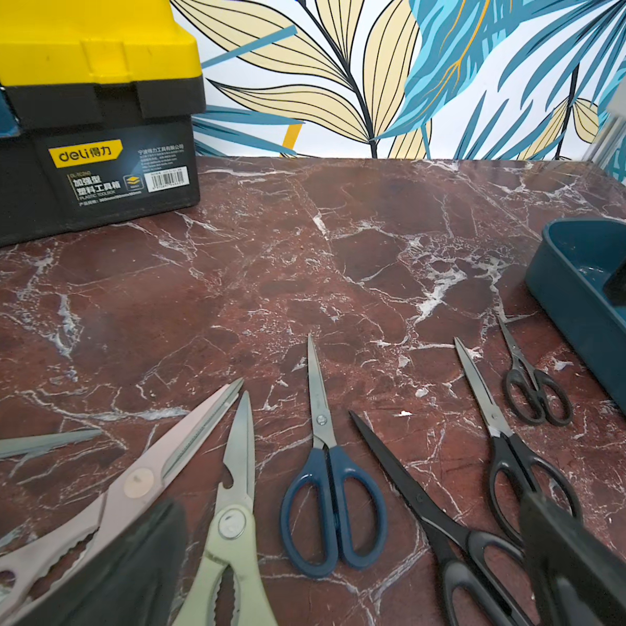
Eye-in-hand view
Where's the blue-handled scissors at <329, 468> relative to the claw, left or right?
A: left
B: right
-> A
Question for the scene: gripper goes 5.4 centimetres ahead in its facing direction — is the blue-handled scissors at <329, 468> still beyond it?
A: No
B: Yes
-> B
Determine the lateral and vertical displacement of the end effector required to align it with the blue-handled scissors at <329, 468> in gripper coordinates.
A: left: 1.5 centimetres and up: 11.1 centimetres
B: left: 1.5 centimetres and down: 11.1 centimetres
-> B
